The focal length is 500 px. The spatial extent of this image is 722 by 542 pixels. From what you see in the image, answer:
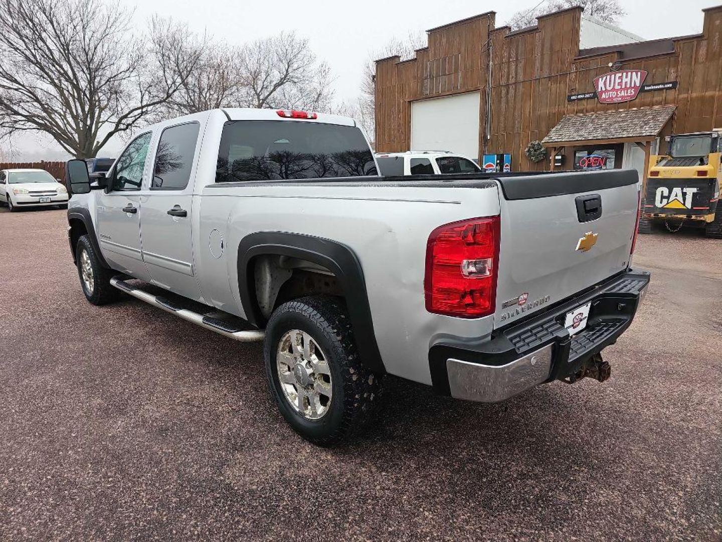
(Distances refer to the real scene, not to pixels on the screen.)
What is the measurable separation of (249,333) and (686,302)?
5.27 m

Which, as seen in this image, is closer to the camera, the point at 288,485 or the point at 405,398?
the point at 288,485

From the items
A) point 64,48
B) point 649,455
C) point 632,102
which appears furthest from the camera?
point 64,48

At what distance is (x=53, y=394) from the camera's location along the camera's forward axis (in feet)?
11.6

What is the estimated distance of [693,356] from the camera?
4184 millimetres

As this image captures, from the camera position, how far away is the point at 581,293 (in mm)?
2783

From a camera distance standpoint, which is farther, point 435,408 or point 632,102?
point 632,102

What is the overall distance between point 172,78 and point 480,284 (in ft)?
121

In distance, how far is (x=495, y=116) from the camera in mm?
20719

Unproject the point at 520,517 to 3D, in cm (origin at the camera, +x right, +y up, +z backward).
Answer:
(72, -111, -226)

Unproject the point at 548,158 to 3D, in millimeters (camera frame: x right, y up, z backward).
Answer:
(7314, 4384, -19578)

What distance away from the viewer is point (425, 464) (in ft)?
8.79

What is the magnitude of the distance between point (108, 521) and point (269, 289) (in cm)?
148

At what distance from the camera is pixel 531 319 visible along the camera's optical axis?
239 cm

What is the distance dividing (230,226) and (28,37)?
34685 millimetres

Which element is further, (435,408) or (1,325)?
(1,325)

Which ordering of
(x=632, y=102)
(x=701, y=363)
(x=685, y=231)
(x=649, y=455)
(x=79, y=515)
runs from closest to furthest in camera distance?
1. (x=79, y=515)
2. (x=649, y=455)
3. (x=701, y=363)
4. (x=685, y=231)
5. (x=632, y=102)

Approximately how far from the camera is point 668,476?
2551 mm

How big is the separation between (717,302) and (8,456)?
272 inches

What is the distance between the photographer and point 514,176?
235 cm

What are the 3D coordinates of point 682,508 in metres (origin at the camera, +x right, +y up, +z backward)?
(1.48, -1.09, -2.32)

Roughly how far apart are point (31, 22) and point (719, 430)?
37.1 meters

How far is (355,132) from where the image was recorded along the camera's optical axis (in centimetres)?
448
